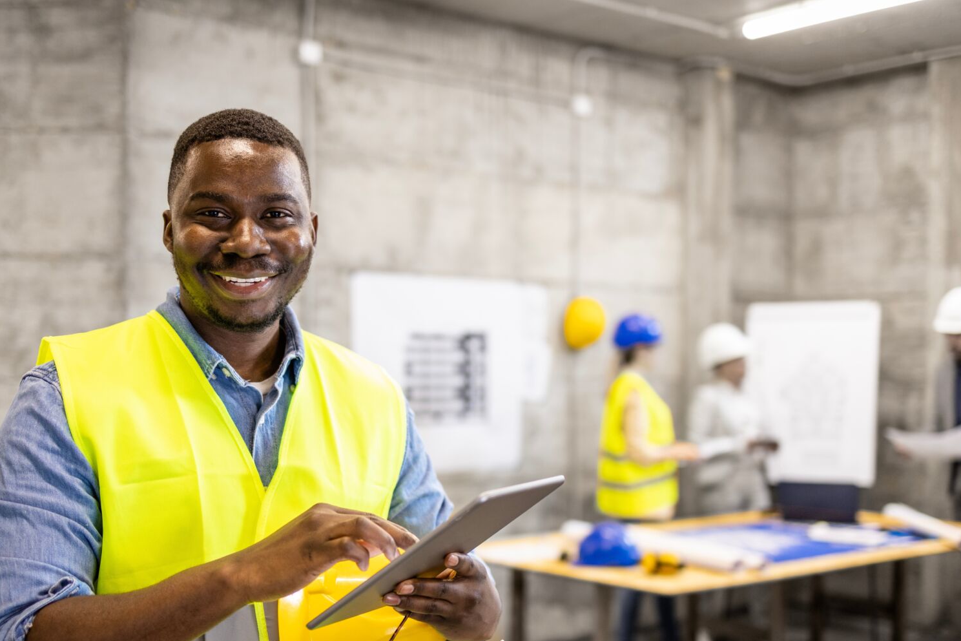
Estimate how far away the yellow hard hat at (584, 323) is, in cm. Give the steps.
Edge pixels: (580, 296), (580, 350)
Real size ≈ 31.1 cm
Apparent size = 350 - 296 = 54 px
Focal length ≈ 1050 px
Distance from the camera = focal length · real size / apparent size = 1050 · 31.1 / 54 = 604.7 cm
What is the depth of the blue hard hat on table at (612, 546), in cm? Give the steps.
Edge pixels: (577, 551), (639, 552)
Real size ≈ 24.7 cm
Apparent size = √((639 - 577)² + (552 - 551)²) = 62 px
Distance from the camera = focal length · real size / apparent size = 1050 · 24.7 / 62 = 418.3 cm
